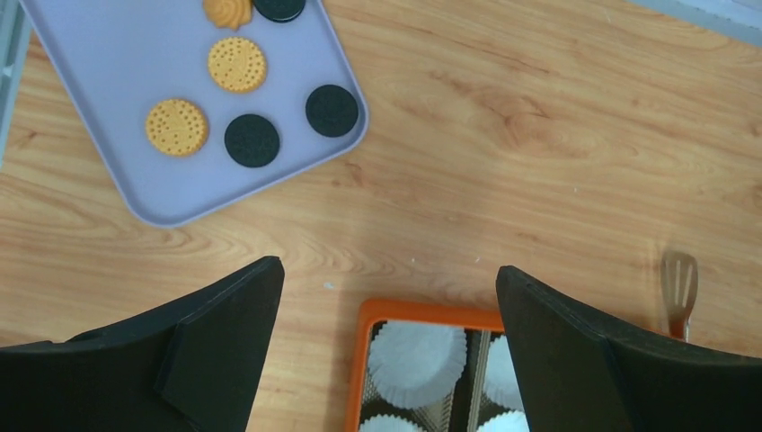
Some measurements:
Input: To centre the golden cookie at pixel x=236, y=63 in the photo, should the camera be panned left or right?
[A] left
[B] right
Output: A
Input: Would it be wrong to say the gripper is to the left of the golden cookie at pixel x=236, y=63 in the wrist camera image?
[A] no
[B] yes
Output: B
